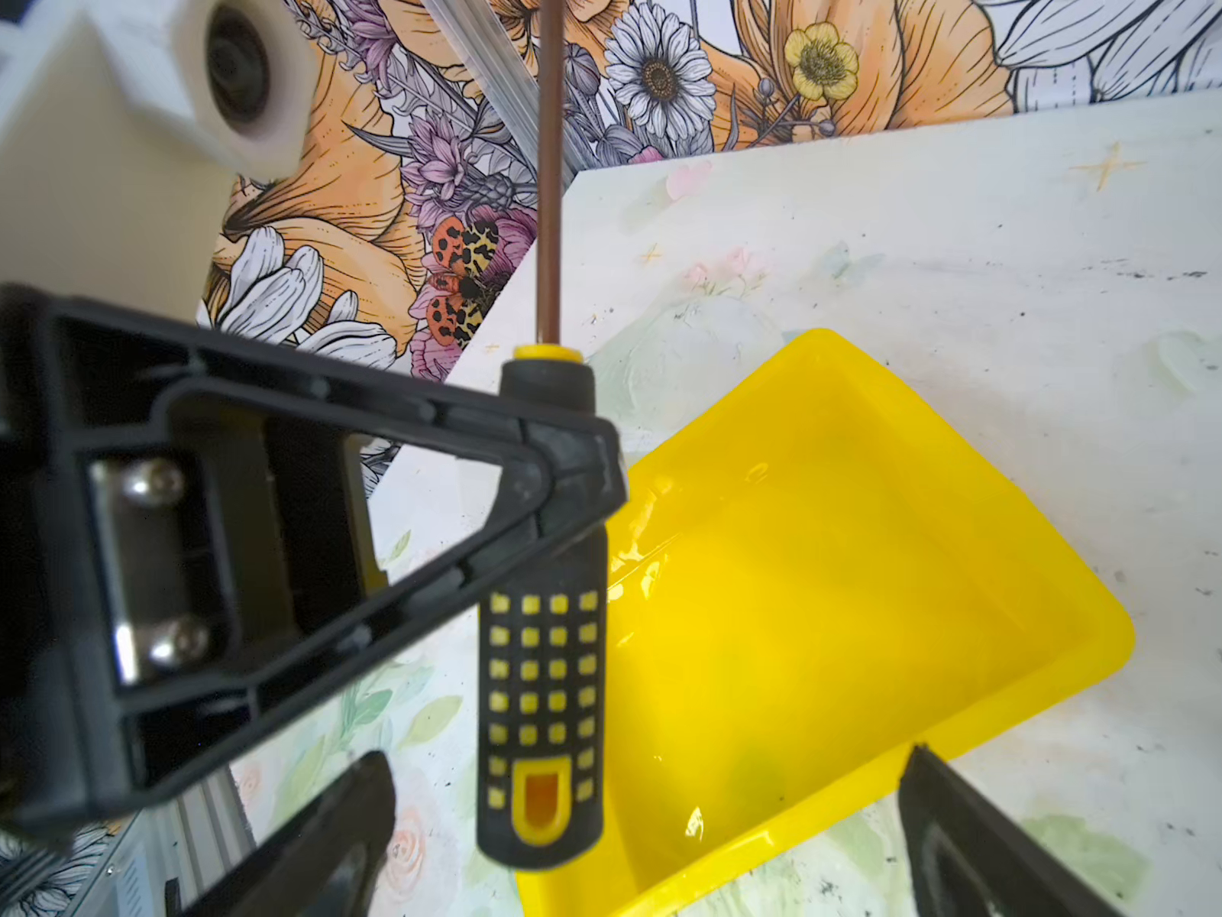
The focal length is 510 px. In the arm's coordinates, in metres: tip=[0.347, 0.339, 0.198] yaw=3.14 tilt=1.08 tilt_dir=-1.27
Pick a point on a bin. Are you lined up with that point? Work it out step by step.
Bin: at (838, 595)
Going straight down, the gripper lands at: (826, 789)
Offset right in the image ≈ 0.010 m
Offset up in the image ≈ 0.085 m
Image right, in the arm's axes = (cos(yaw), sin(yaw)) = (cos(3.14), sin(3.14)) = (-1.000, 0.002)
Image up, in the arm's axes = (-sin(yaw), cos(yaw)) = (-0.002, -1.000)
Move = offset right × image right + offset up × image up = 0.010 × (-1.000, 0.002) + 0.085 × (-0.002, -1.000) = (-0.010, -0.085) m
Target = tip + move = (0.347, 0.339) + (-0.010, -0.085) = (0.337, 0.254) m
Distance to move = √((-0.010)² + (-0.085)²) = 0.086 m
Lined up (within 0.02 m)? 0.086 ≥ 0.02, so no
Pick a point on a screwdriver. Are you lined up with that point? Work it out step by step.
Screwdriver: at (541, 700)
Going straight down, the gripper lands at: (826, 789)
Offset right in the image ≈ -0.011 m
Offset up in the image ≈ 0.009 m
Image right, in the arm's axes = (cos(yaw), sin(yaw)) = (cos(3.14), sin(3.14)) = (-1.000, 0.002)
Image up, in the arm's axes = (-sin(yaw), cos(yaw)) = (-0.002, -1.000)
Move = offset right × image right + offset up × image up = -0.011 × (-1.000, 0.002) + 0.009 × (-0.002, -1.000) = (0.011, -0.009) m
Target = tip + move = (0.347, 0.339) + (0.011, -0.009) = (0.358, 0.330) m
Distance to move = √(0.011² + (-0.009)²) = 0.014 m
Lined up (within 0.02 m)? 0.014 < 0.02, so yes
